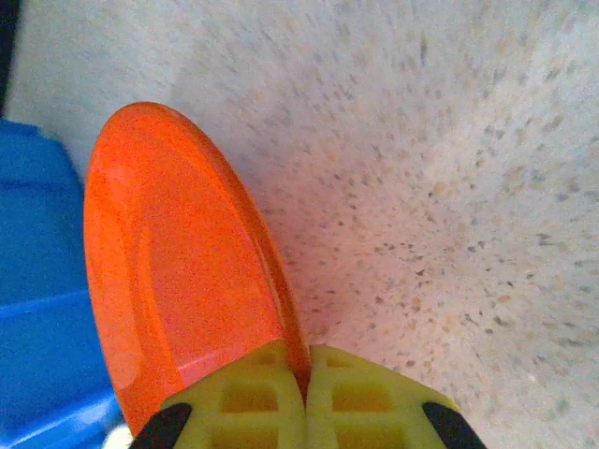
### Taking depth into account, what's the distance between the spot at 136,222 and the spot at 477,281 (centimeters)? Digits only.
14.9

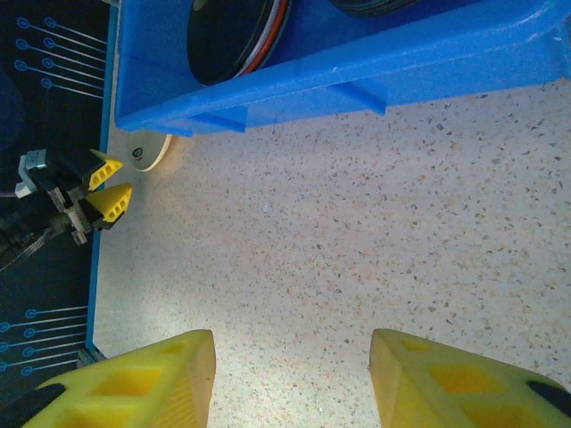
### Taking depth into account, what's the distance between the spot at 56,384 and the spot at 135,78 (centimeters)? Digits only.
34.6

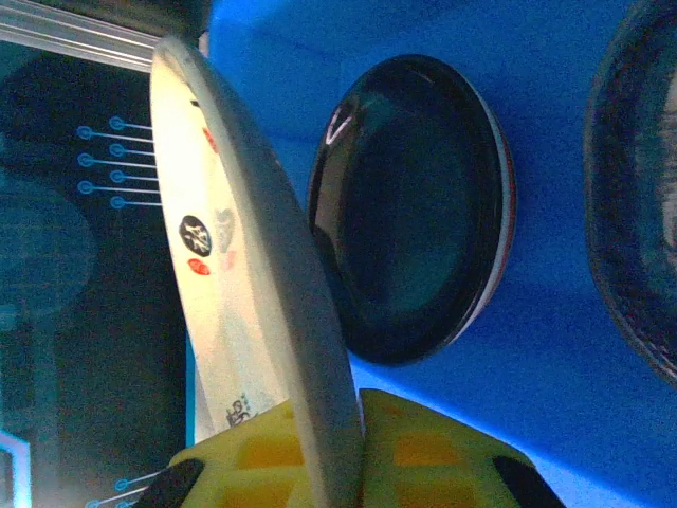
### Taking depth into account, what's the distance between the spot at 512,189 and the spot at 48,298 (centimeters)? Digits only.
60.9

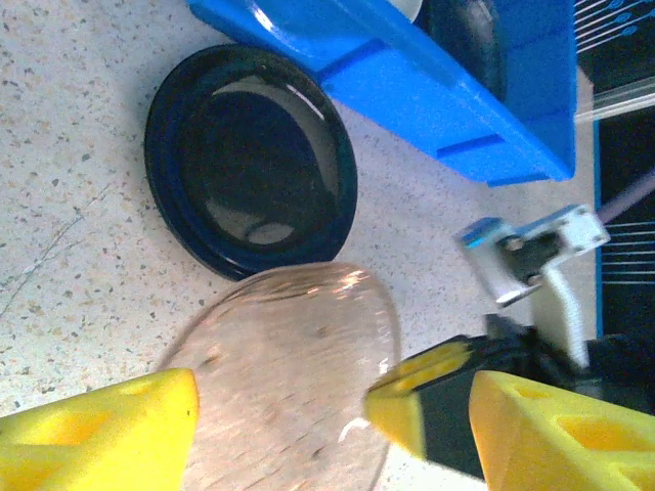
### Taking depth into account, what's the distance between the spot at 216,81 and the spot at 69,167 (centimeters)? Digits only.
9.3

